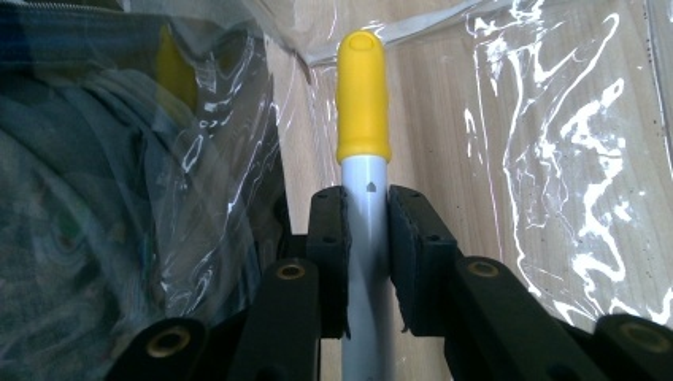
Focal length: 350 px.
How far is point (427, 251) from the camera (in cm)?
7.4
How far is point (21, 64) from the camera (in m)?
0.25
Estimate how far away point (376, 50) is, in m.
0.12
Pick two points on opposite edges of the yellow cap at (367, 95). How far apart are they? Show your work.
Physical size ≈ 1.7 cm
Edge pixels: (336, 97), (386, 94)
Size in pixels = √((386 - 336)² + (97 - 94)²) = 50 px
